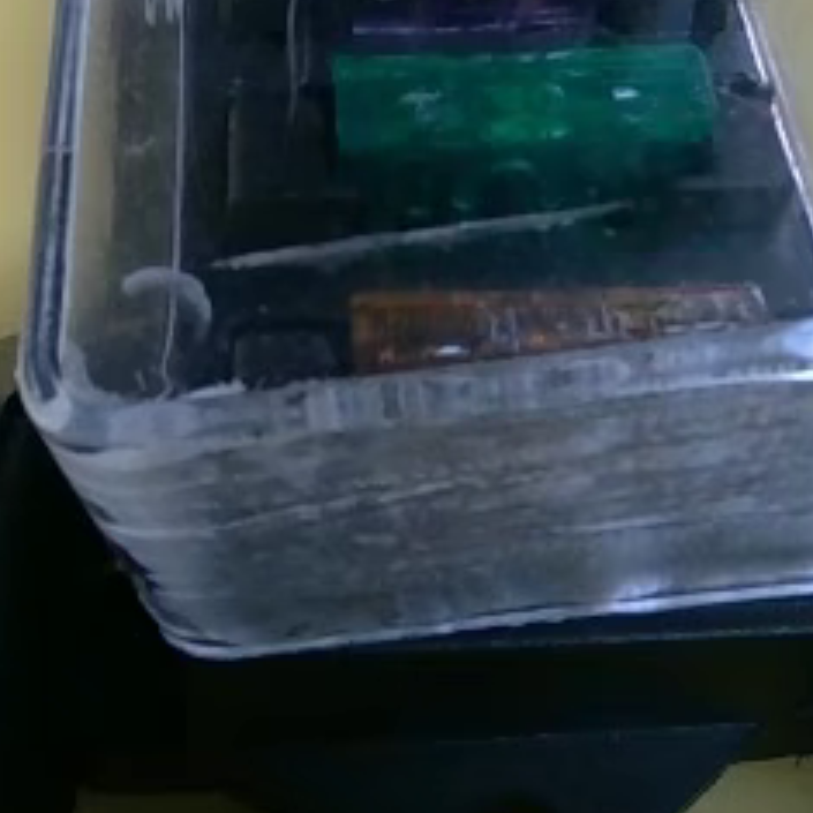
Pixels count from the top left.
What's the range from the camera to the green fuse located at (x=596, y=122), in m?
Measured from the camera, the green fuse located at (x=596, y=122) is 0.074 metres away.
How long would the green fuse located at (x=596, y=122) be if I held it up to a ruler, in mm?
Measured along its longest side, the green fuse located at (x=596, y=122) is about 20 millimetres.
